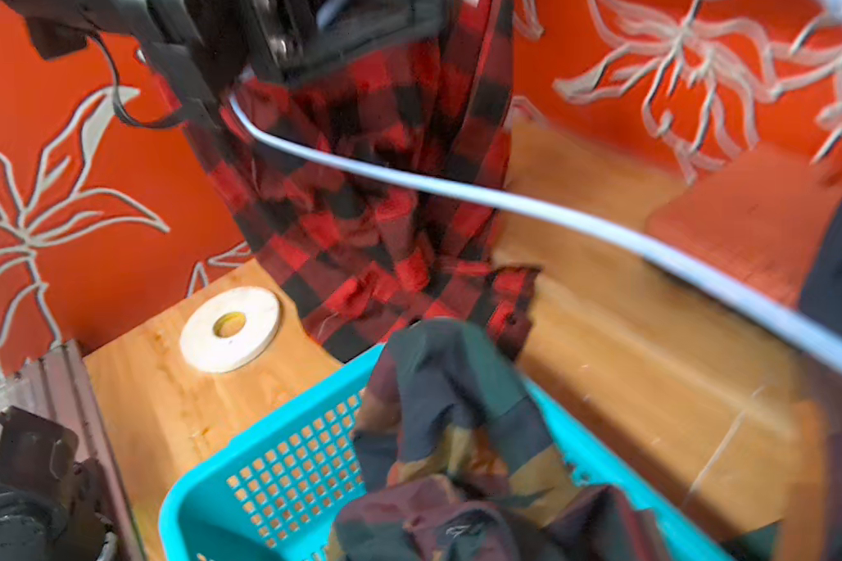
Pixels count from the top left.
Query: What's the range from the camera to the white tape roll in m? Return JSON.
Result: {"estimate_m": 0.668}
